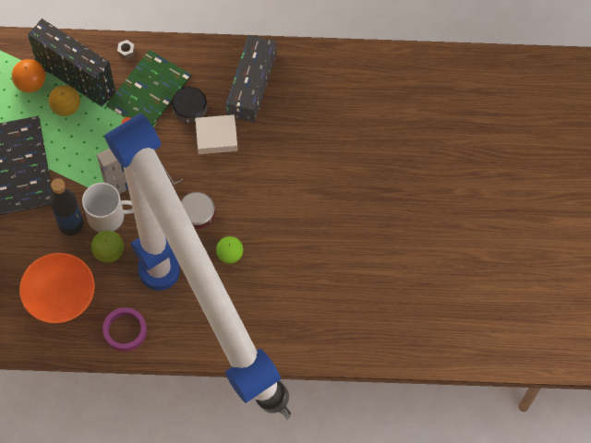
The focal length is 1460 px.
Operator: Are the camera and the box seen at (x=216, y=134) more than 5.7m apart? Yes or no?
Robot: no
Operator: What's the z-distance of the bottle seen at (x=66, y=209) from the camera? Roughly is fine.
Robot: around 3.3m
Operator: How far is the book seen at (x=149, y=88) from where the picture was taken? Roughly is fine.
Robot: around 3.6m
Operator: Estimate the distance between the camera and point (x=483, y=109). Roughly is fine.
Robot: around 3.6m
Operator: Depth to point (x=391, y=267), please. Roughly is fine.
Robot: around 3.4m
Operator: What's the depth of point (x=67, y=67) in this frame? Roughly is fine.
Robot: around 3.5m
Operator: Which is the far one, point (x=296, y=33) or point (x=98, y=344)?
Robot: point (x=296, y=33)
Operator: Distance from point (x=98, y=344) to point (x=296, y=33)? Roughly is fine.
Robot: around 1.4m
